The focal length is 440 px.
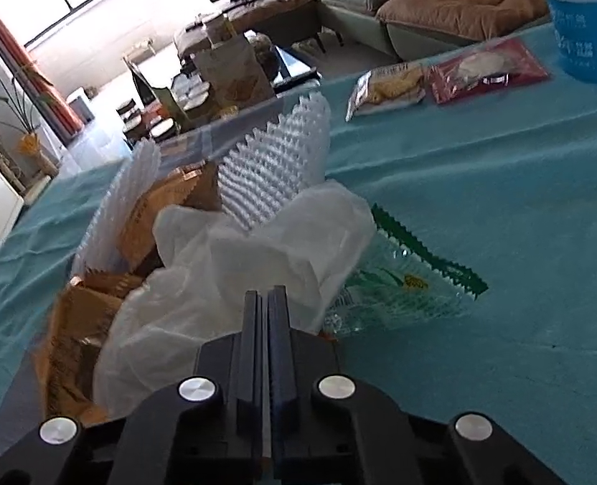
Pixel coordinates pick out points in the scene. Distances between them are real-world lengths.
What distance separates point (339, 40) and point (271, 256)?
2524 mm

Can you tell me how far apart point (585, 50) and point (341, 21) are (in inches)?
78.06

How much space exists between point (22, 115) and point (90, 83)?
1740mm

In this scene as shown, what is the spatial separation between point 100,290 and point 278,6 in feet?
7.666

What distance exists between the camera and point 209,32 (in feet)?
5.590

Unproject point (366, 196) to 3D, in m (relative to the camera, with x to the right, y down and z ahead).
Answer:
(0.038, -0.025, 0.246)

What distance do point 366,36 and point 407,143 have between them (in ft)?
5.835

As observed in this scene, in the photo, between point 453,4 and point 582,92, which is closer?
point 582,92

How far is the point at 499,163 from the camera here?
0.219 m

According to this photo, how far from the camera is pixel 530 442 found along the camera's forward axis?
4.86 inches

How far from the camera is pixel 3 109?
9.081ft

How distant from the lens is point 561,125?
8.56 inches

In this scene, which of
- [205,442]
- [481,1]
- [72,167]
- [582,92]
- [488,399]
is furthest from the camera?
[72,167]

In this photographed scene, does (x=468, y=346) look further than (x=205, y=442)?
Yes

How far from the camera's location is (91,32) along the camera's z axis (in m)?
4.145

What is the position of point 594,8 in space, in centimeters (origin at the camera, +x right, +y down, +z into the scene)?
(18.4, -13.3, 19.4)

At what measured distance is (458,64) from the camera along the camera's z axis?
29.9 centimetres

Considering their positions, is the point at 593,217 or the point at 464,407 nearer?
the point at 464,407

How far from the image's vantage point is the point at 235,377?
3.42 inches

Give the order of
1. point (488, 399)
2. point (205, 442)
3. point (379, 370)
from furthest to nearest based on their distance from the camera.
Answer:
point (379, 370), point (488, 399), point (205, 442)

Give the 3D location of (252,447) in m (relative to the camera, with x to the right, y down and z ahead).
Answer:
(-0.007, 0.035, 0.069)

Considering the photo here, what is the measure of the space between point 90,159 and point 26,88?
101.3 cm

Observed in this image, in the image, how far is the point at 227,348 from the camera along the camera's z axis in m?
0.098
